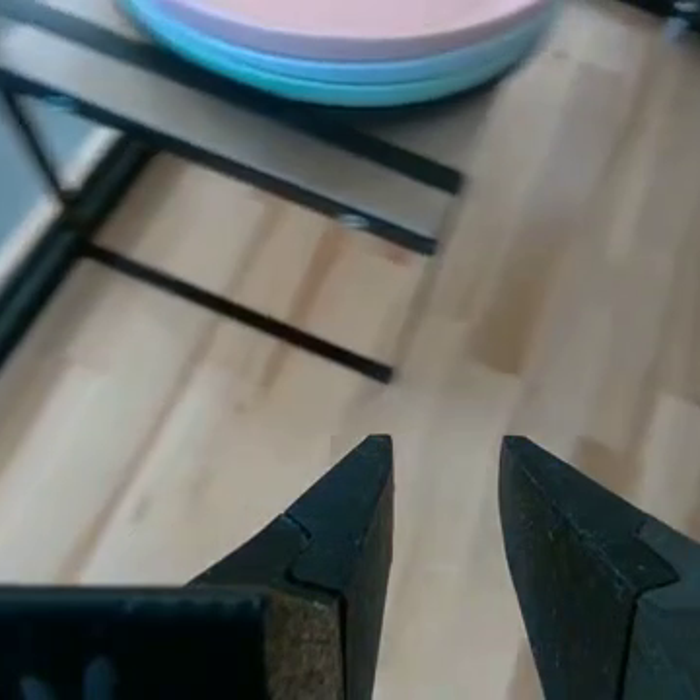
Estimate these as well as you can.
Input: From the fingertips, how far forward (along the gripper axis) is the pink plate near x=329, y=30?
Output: 122 millimeters
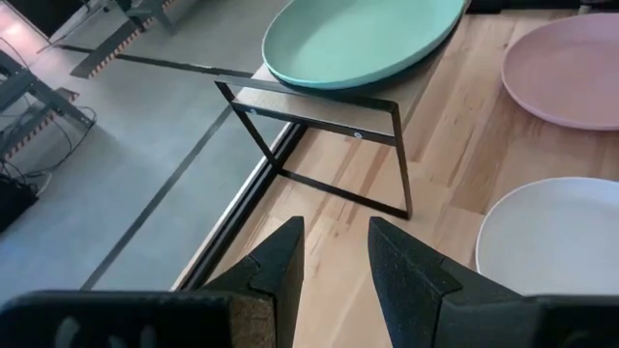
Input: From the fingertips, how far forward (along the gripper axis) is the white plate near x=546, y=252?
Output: 164 millimeters
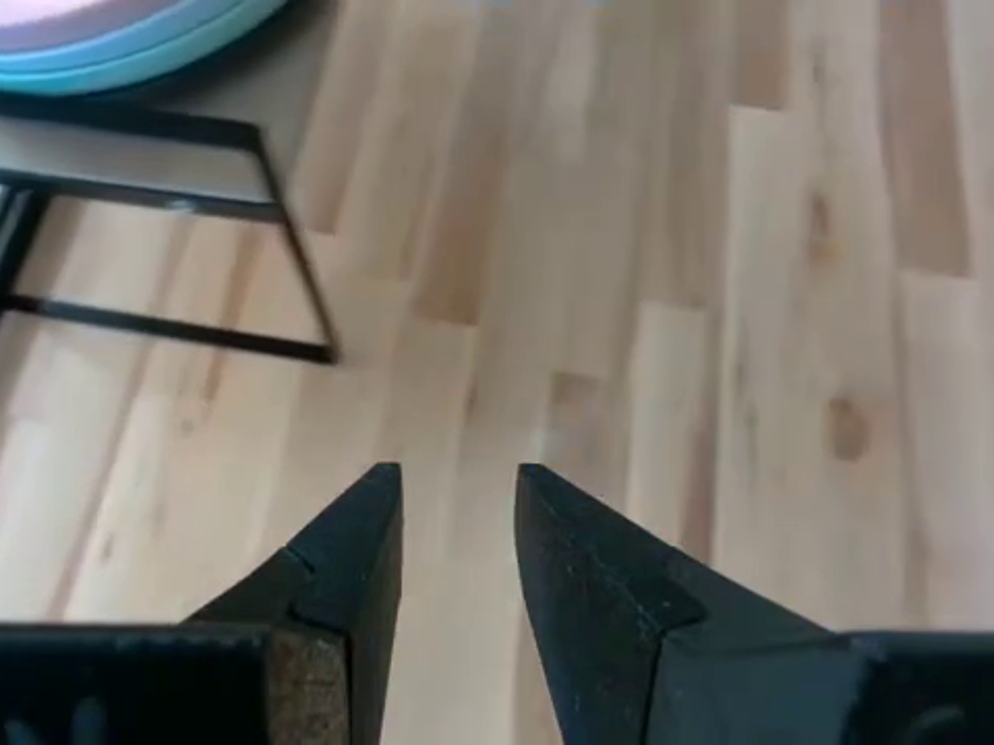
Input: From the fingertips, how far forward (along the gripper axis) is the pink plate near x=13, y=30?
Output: 115 millimeters
